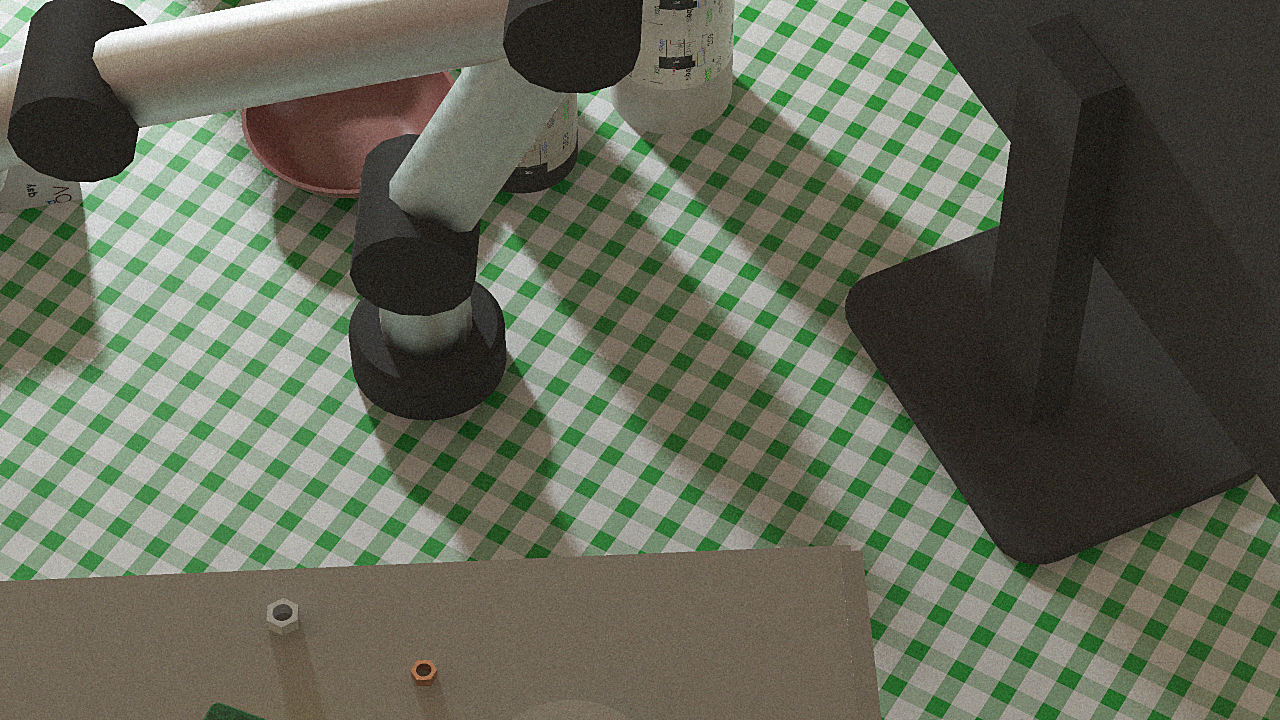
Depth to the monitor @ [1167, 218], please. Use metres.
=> Its depth is about 1.62 meters.
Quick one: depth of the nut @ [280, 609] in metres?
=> The depth is 1.35 meters.
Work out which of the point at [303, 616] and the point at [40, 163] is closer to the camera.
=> Looks like the point at [303, 616].
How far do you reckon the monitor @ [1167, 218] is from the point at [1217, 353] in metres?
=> I'd say 0.07 meters.
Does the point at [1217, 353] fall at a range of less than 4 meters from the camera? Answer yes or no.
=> yes
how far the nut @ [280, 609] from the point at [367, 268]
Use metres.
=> Around 0.41 meters.
